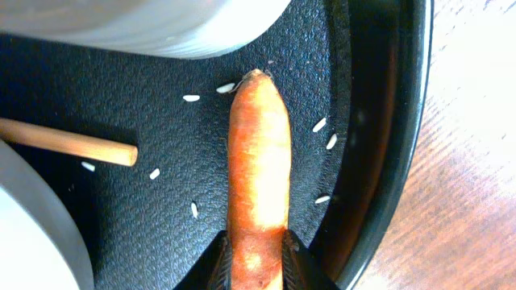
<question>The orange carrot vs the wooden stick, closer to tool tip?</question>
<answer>the orange carrot</answer>
